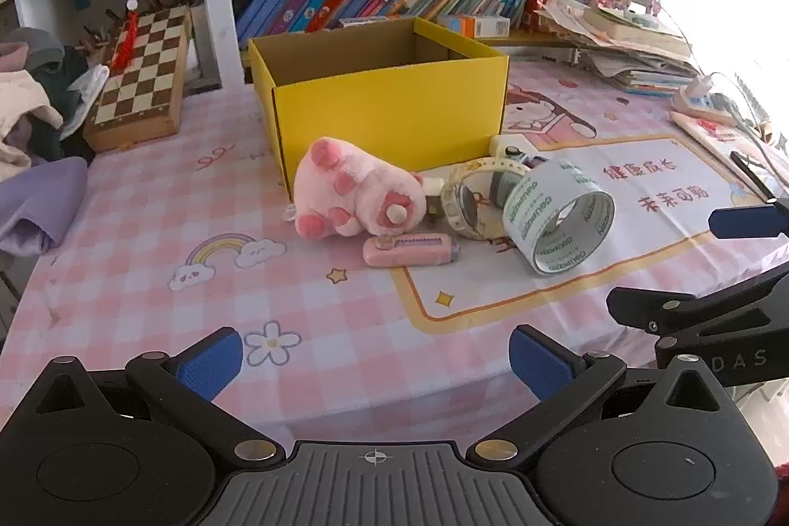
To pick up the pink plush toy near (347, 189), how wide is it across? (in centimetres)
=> The span of the pink plush toy near (347, 189) from edge to edge is 6.5 cm.
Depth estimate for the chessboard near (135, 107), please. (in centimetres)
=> The camera sees the chessboard near (135, 107) at a depth of 48.5 cm.
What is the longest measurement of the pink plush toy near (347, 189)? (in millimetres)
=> The length of the pink plush toy near (347, 189) is about 100 mm.
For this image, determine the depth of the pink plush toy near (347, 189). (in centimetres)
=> The estimated depth of the pink plush toy near (347, 189) from the camera is 30.5 cm.
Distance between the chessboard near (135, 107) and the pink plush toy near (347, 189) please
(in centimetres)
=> The 3D distance between the chessboard near (135, 107) and the pink plush toy near (347, 189) comes to 38.9 cm.
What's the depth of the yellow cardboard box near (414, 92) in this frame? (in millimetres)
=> Relative to the camera, the yellow cardboard box near (414, 92) sits at a depth of 360 mm.
